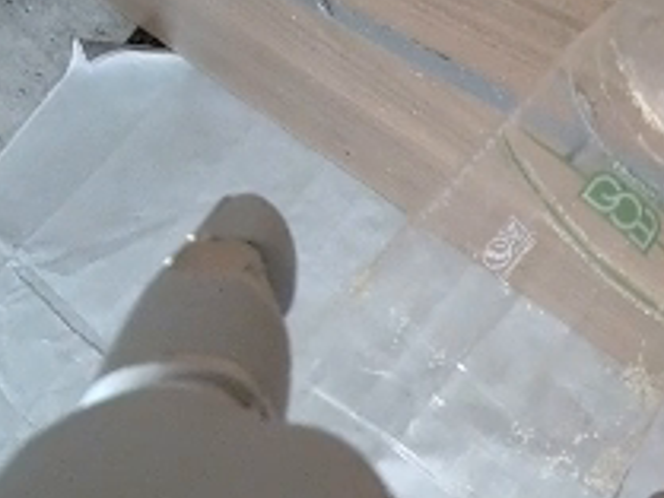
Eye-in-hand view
Estimate how far from the lens the spot at <211, 42> is. [cm] Reply in plain English.
Its depth is about 68.2 cm.
Estimate depth: the spot at <309, 185>. [cm] Reply in plain English.
Maybe 73.8 cm.
How far is the spot at <459, 17> from where the picture was taken (cm)? Reply in plain English.
It's about 27.0 cm away.
At what distance from the camera does the spot at <71, 363> appear (cm)? Reply in plain English.
The camera is 79.5 cm from the spot at <71, 363>.
Measure the spot at <192, 26> to the spot at <459, 17>, straight line. [cm] Reply in plain English.
It comes to 47.1 cm.
At what distance from the camera does the spot at <427, 33> appear (cm)? Reply in plain English.
The depth is 30.4 cm.
